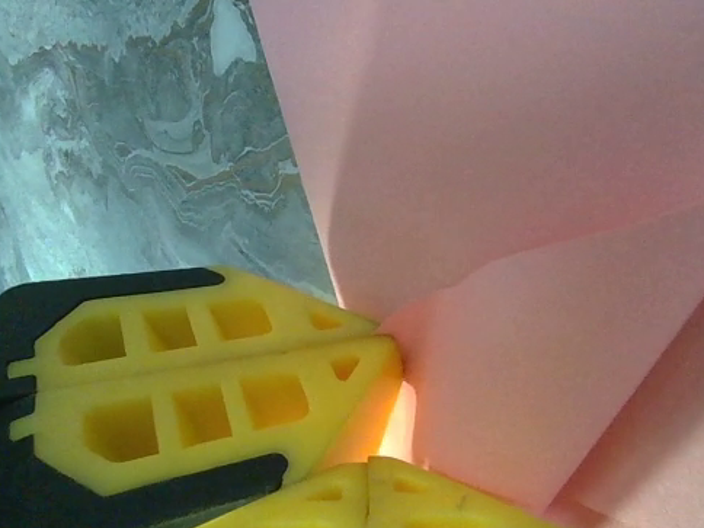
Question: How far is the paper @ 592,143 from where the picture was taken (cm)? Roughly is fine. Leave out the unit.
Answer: 8

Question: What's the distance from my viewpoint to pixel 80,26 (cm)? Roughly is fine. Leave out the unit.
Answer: 22

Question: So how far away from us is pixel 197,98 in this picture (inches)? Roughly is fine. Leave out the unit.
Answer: 6

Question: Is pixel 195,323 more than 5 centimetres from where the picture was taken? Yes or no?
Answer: yes

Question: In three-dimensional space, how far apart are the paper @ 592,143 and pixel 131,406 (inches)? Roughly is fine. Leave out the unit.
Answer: 3

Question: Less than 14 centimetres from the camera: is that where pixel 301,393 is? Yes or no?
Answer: yes

